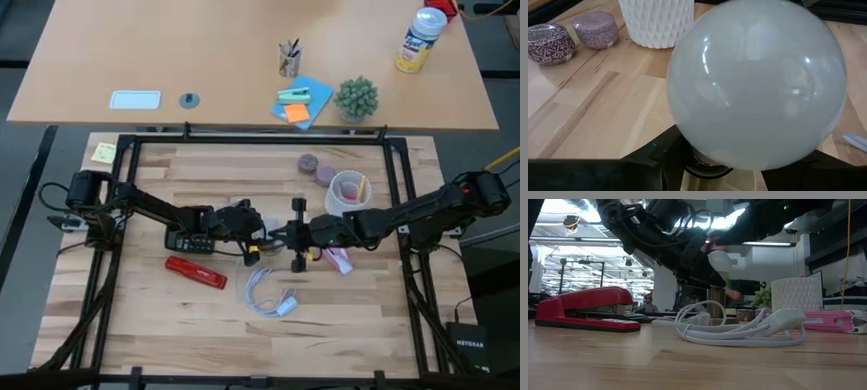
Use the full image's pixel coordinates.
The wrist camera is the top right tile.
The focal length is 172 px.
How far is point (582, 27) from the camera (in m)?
0.252
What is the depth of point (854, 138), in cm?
19.3
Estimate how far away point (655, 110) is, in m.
0.210
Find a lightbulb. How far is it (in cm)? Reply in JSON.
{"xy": [756, 84], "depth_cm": 5.2}
